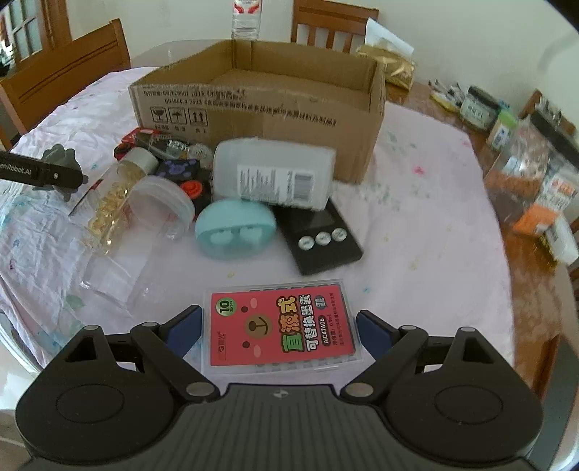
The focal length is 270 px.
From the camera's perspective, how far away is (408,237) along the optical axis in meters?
0.217

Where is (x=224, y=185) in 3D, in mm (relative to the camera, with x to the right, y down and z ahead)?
(-41, -46, 192)

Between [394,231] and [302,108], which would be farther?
[394,231]

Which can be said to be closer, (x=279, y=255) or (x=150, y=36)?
(x=279, y=255)

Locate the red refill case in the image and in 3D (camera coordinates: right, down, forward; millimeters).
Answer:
[280,328], at (0, 39, 128)

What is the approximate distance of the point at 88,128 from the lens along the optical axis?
0.291 meters

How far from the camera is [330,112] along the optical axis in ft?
0.622

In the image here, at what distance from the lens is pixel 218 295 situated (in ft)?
0.458

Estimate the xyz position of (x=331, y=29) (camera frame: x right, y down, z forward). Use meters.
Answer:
(0.231, -0.989, 0.906)

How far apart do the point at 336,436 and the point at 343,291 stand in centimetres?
10.5

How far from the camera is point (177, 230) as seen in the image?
0.193 meters

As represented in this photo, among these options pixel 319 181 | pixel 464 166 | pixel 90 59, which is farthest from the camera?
pixel 90 59

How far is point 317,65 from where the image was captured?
35.6cm

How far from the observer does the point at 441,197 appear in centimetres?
25.2

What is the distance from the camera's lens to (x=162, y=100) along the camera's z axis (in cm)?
21.6

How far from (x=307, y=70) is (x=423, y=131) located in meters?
0.208

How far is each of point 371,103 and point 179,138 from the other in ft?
0.824

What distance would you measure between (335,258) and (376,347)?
0.293 ft
